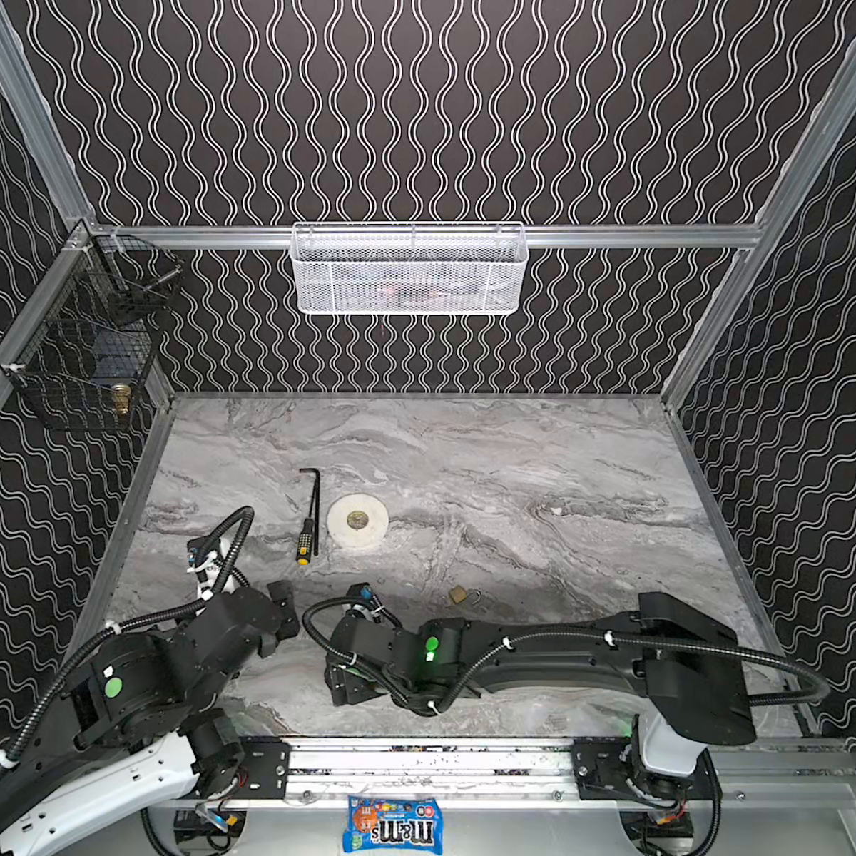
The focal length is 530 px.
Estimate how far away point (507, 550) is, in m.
0.982
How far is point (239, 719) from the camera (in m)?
0.805
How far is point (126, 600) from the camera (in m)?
0.920
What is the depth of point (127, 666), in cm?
45.9
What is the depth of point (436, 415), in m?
1.193
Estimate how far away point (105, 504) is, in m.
1.026
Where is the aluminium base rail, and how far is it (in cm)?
(343, 768), 77.1 cm
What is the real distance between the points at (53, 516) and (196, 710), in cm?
52.5
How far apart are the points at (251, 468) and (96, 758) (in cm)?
69.5
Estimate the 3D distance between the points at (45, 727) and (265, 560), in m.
0.525
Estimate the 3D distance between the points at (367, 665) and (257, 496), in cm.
54.5
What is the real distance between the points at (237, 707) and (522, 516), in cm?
59.5
